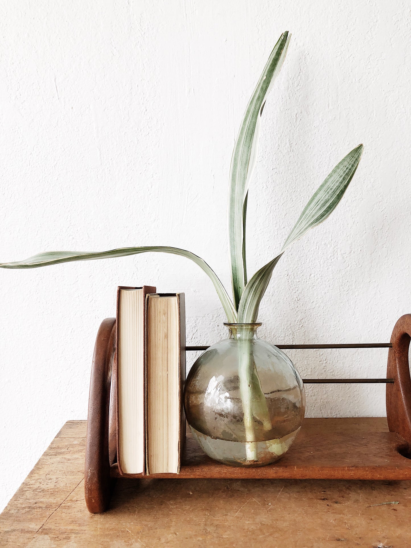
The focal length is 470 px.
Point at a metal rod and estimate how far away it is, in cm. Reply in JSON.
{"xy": [319, 345], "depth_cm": 64.3}
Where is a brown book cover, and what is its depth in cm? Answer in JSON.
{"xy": [115, 372], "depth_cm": 49.5}
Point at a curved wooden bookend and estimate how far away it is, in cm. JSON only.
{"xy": [101, 421], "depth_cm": 48.3}
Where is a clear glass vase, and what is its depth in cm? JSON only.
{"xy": [244, 400], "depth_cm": 49.0}
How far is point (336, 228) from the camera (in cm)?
68.8
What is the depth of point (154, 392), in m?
0.497
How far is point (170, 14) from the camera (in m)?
0.679
